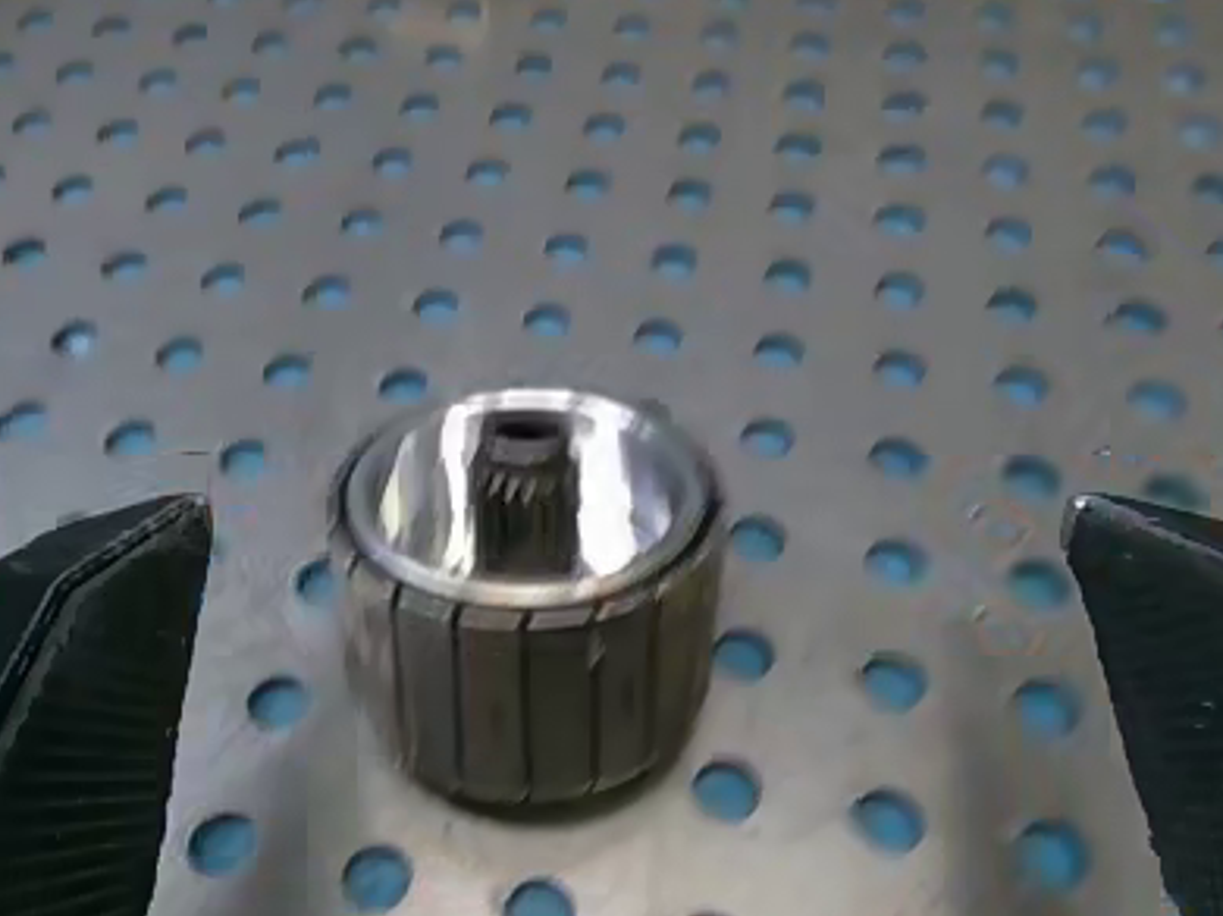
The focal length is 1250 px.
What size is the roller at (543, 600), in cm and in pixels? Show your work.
Actual size ≈ 4.1 cm
Endpoints: (510, 391), (576, 806)
Size in pixels = √((576 - 510)² + (806 - 391)²) = 420 px
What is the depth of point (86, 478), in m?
0.15
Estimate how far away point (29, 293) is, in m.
0.18
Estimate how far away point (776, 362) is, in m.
0.16
